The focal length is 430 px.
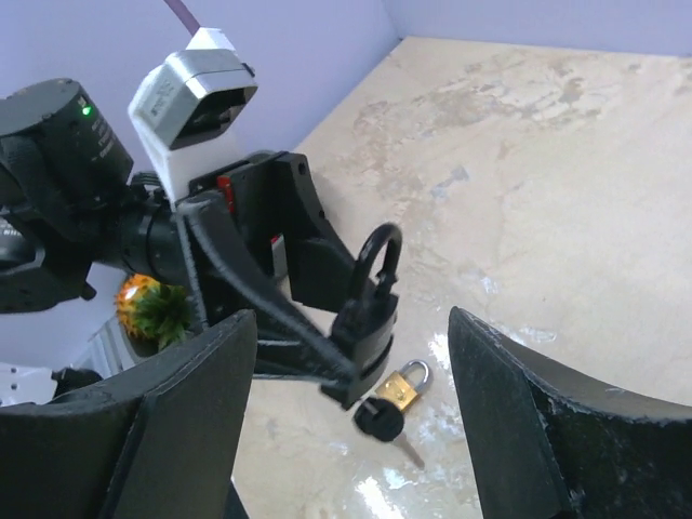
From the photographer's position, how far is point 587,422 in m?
0.06

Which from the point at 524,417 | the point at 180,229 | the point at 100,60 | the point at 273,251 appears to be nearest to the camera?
the point at 524,417

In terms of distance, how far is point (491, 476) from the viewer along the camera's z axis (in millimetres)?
101

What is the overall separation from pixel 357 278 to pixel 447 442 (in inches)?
9.58

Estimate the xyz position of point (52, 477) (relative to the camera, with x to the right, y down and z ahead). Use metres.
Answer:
(-0.039, 0.027, 0.054)

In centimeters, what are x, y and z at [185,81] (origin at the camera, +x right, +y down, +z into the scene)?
(-7.3, -7.9, 18.1)

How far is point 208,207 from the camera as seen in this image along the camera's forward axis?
0.19 metres

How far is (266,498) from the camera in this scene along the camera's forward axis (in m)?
0.43

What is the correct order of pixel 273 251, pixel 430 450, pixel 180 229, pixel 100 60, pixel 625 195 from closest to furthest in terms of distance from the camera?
pixel 180 229
pixel 273 251
pixel 430 450
pixel 625 195
pixel 100 60

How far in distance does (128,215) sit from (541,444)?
0.25 m

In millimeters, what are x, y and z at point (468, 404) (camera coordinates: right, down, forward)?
(32, 39, 120)

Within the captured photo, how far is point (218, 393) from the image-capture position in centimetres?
10.7

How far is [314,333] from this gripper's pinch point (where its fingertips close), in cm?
7.0

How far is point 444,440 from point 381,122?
51.2 centimetres

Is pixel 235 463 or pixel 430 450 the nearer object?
pixel 430 450

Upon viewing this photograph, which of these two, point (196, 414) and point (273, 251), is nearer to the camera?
point (196, 414)

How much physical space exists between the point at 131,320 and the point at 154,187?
0.36 m

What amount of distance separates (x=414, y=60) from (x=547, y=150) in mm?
367

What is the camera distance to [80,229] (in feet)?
0.82

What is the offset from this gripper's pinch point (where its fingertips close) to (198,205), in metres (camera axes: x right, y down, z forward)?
(-0.068, -0.045, 0.039)

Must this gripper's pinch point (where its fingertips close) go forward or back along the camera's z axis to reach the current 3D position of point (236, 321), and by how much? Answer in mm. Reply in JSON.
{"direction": "back", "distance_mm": 23}

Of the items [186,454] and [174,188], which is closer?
[186,454]

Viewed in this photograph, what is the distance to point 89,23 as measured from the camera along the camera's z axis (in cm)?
56.9

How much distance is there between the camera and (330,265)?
0.884ft

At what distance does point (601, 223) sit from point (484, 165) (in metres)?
0.17

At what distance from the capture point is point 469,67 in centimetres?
67.1

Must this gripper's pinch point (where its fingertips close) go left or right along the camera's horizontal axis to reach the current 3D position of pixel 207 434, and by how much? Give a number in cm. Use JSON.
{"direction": "left", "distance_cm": 3.3}
